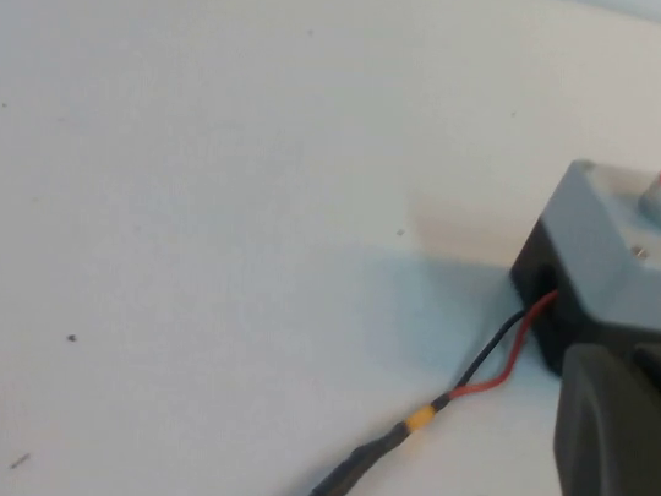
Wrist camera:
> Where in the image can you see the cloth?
Not found.
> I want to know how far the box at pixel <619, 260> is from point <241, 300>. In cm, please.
About 15.6 centimeters.
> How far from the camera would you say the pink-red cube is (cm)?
Not in frame.
